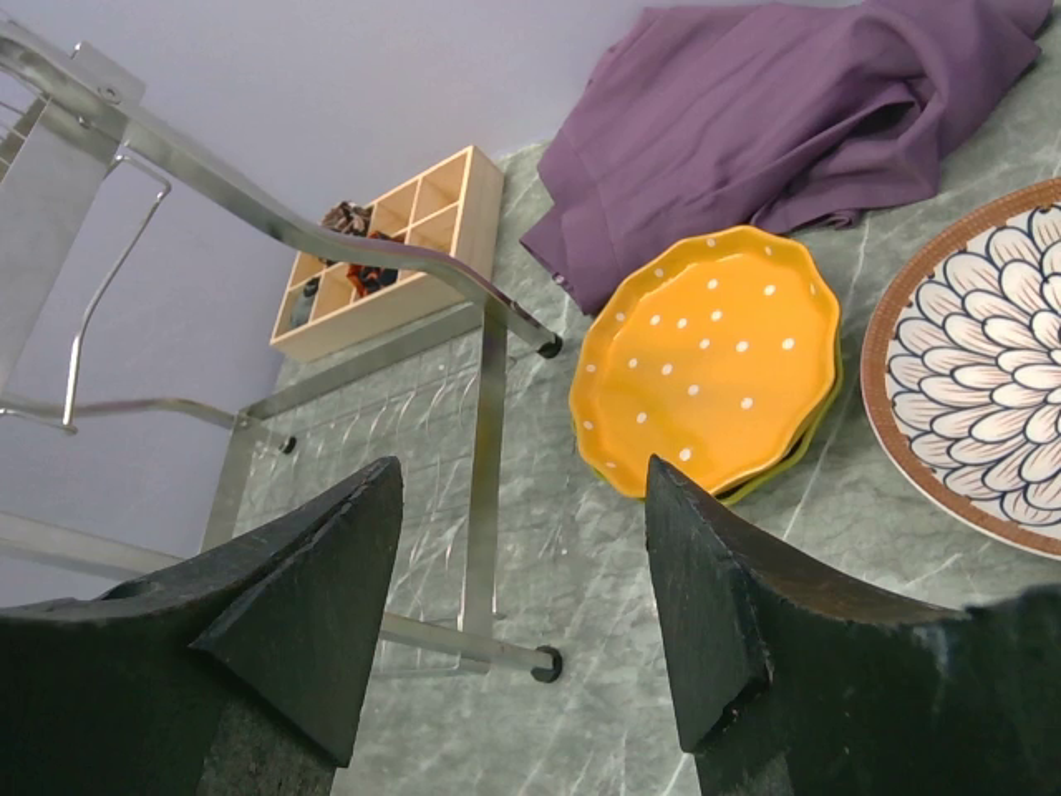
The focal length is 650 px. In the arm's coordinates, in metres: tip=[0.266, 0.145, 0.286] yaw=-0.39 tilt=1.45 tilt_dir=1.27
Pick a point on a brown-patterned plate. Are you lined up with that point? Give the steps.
Brown-patterned plate: at (964, 339)
Where the gripper would land if lowered vertically: (858, 652)
Error right in the image: about 0.096 m
Error up in the image: about 0.148 m
Image right, in the arm's axes = (cos(yaw), sin(yaw)) = (cos(-0.39), sin(-0.39)) = (0.925, -0.380)
Image up, in the arm's axes = (-sin(yaw), cos(yaw)) = (0.380, 0.925)
Move = error right * image right + error up * image up = 0.096 * (0.925, -0.380) + 0.148 * (0.380, 0.925) = (0.145, 0.100) m
Goal = tip + move = (0.266, 0.145) + (0.145, 0.100) = (0.411, 0.245) m
Length of the move = sqrt(0.145^2 + 0.100^2) = 0.176 m
Lined up (within 0.02 m)? 0.176 >= 0.02, so no
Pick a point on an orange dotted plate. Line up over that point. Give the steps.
Orange dotted plate: at (705, 360)
Where the gripper would land if lowered vertically: (858, 652)
Error right in the image: about -0.046 m
Error up in the image: about 0.185 m
Image right, in the arm's axes = (cos(yaw), sin(yaw)) = (cos(-0.39), sin(-0.39)) = (0.925, -0.380)
Image up, in the arm's axes = (-sin(yaw), cos(yaw)) = (0.380, 0.925)
Move = error right * image right + error up * image up = -0.046 * (0.925, -0.380) + 0.185 * (0.380, 0.925) = (0.028, 0.189) m
Goal = tip + move = (0.266, 0.145) + (0.028, 0.189) = (0.294, 0.334) m
Length of the move = sqrt(0.028^2 + 0.189^2) = 0.191 m
Already lined up (within 0.02 m)? 0.191 >= 0.02, so no
